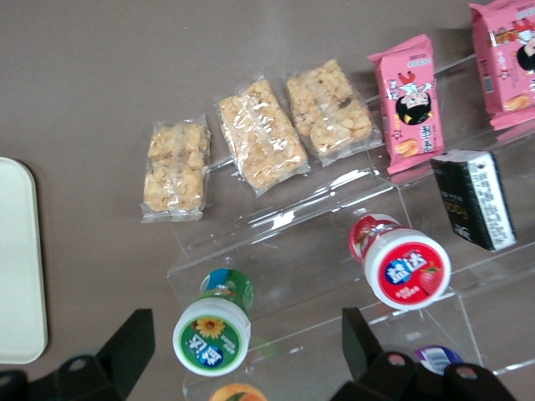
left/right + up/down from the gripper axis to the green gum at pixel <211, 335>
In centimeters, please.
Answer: left: 3.3 centimeters and down: 5.2 centimeters
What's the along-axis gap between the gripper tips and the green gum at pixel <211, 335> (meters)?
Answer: 0.069 meters
